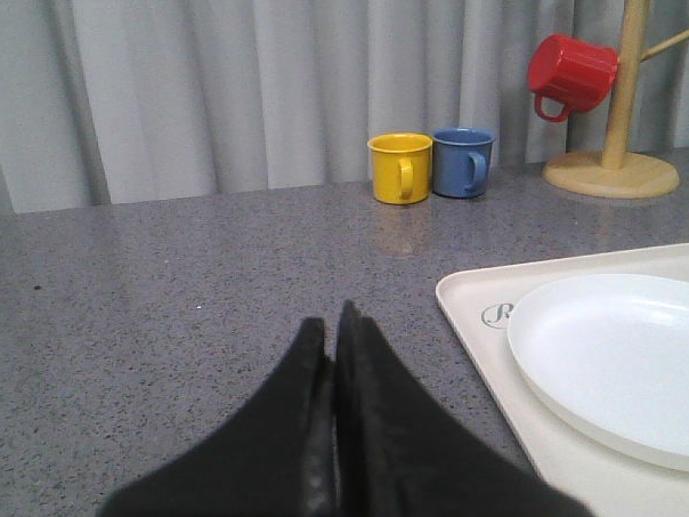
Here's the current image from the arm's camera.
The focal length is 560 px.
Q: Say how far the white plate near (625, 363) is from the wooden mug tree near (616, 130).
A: 38.9 cm
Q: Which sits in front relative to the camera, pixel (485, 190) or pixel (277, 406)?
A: pixel (277, 406)
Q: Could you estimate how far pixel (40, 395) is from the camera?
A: 38.4 cm
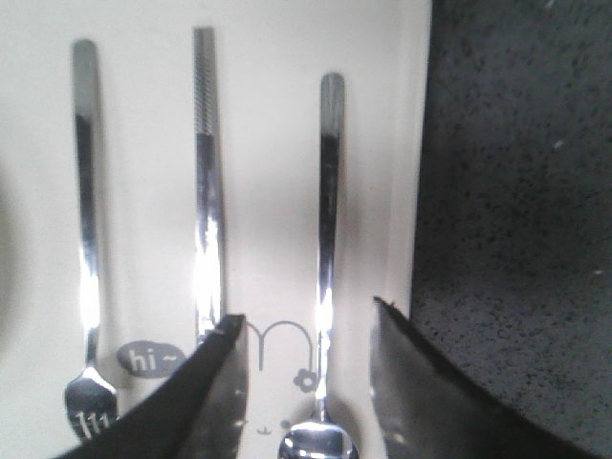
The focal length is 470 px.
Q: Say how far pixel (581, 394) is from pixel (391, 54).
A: 16.5 cm
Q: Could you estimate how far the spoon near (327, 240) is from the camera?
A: 20.0 cm
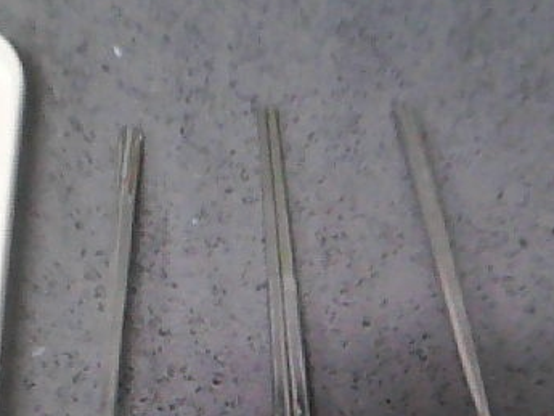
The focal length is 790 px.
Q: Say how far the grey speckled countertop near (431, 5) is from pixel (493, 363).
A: 15.6 cm
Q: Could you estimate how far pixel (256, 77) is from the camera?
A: 32.1 cm
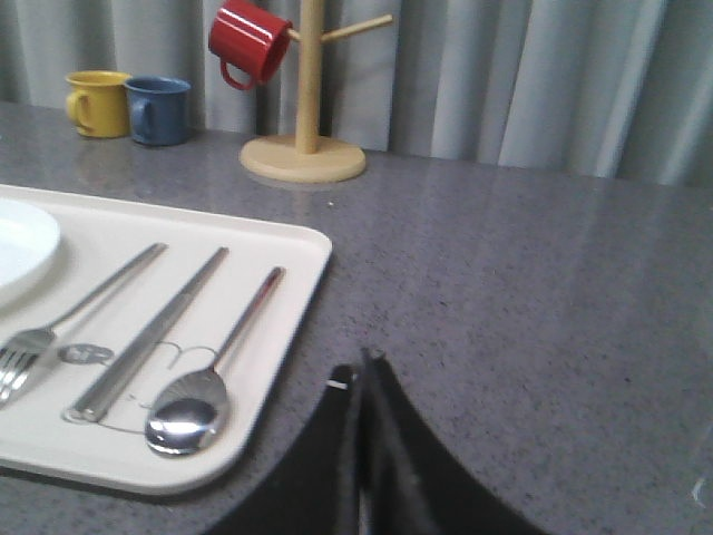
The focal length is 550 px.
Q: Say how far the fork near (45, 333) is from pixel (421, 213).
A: 34.6 cm
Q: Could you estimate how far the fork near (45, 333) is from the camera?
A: 31.0 cm
